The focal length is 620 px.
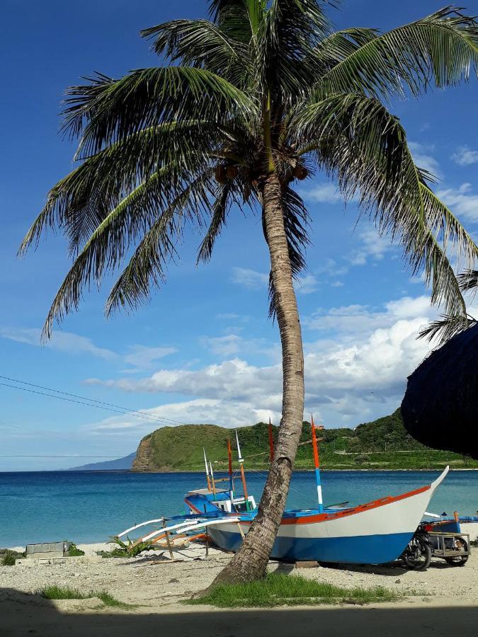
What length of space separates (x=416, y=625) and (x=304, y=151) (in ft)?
23.4

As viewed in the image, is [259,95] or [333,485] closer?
[259,95]

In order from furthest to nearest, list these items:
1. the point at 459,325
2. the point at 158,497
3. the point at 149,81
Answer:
the point at 158,497 → the point at 459,325 → the point at 149,81

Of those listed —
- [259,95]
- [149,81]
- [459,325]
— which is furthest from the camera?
[459,325]

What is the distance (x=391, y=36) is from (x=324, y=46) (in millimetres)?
1363

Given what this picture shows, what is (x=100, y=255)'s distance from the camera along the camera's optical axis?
1034 cm

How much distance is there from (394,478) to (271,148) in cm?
6327

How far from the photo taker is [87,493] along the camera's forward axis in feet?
212

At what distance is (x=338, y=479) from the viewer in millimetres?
72312

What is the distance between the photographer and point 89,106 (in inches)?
341

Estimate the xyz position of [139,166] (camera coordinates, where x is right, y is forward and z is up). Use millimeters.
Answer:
(-1521, 9438, 2314)

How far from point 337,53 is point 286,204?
283 cm

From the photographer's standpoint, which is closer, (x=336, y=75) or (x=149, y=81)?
(x=149, y=81)

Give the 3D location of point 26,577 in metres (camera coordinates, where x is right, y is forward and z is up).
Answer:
(-4.26, 12.42, -5.19)

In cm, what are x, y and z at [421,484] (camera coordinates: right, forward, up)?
(1614, 5472, -1467)

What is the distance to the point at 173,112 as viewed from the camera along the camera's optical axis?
8.84 m

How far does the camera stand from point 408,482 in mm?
60312

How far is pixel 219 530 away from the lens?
16000 mm

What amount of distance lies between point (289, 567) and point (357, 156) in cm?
772

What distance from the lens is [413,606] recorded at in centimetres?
802

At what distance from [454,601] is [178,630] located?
3942 millimetres

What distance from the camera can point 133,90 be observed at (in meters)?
8.42

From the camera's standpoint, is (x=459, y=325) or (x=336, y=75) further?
(x=459, y=325)
